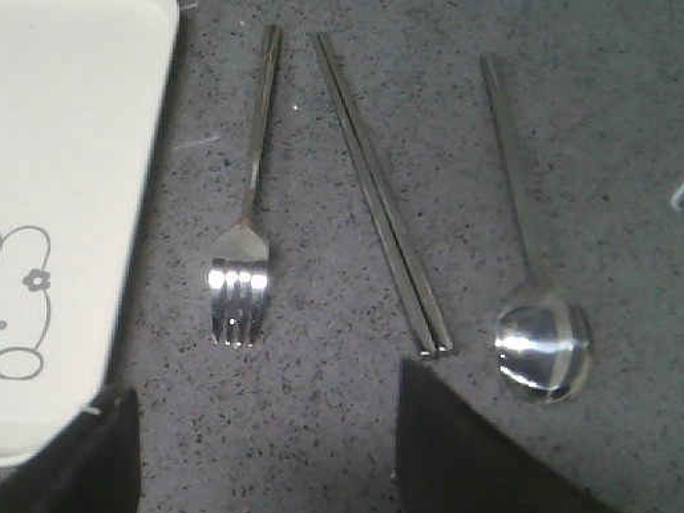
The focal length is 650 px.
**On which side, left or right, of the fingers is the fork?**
left

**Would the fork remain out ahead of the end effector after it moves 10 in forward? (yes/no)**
no

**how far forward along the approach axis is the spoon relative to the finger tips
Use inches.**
around 5.4 in

